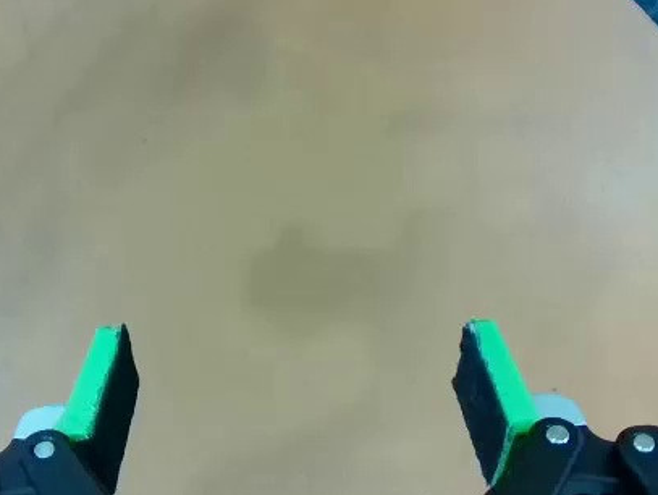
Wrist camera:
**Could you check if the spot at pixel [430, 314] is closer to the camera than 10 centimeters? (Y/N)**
N

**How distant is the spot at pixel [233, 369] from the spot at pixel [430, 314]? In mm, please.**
110 millimeters

